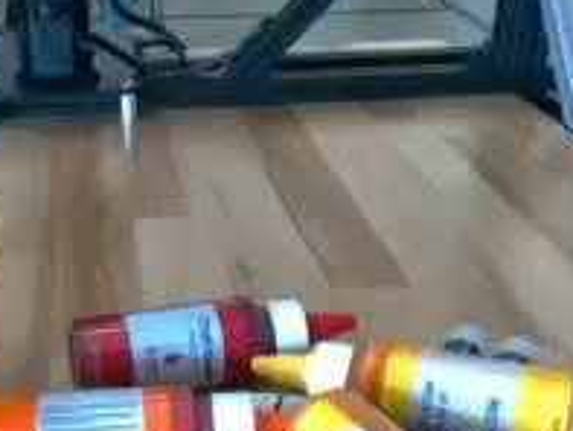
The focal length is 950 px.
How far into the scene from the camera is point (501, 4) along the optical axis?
0.867 metres

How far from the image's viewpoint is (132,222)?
588 mm

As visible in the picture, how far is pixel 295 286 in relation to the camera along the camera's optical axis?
20.19 inches

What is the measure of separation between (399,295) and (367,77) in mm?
389

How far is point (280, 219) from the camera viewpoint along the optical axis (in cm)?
59.8

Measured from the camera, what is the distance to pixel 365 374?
1.140 feet

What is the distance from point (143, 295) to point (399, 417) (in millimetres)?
194

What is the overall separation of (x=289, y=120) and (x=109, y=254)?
28.1 centimetres

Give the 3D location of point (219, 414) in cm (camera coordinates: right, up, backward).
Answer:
(-2.4, -6.9, -32.2)

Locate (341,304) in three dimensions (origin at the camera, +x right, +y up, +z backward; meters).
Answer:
(0.028, -0.047, -0.496)

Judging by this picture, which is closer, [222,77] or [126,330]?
[126,330]

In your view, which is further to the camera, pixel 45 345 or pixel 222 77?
pixel 222 77

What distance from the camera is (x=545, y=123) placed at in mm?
784

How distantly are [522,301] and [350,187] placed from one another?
17.7 cm

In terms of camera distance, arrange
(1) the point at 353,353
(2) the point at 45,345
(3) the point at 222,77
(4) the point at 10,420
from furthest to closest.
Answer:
(3) the point at 222,77, (2) the point at 45,345, (1) the point at 353,353, (4) the point at 10,420

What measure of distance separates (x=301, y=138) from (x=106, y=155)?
0.497ft

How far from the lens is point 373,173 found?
0.674 meters

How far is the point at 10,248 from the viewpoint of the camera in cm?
54.7

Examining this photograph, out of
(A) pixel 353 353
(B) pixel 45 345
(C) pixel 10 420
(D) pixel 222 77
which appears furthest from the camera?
(D) pixel 222 77

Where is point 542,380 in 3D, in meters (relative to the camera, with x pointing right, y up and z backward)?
(0.090, -0.059, -0.341)

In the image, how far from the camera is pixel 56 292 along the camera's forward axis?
0.496 m

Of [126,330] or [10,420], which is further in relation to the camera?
[126,330]

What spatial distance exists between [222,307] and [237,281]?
5.32 inches
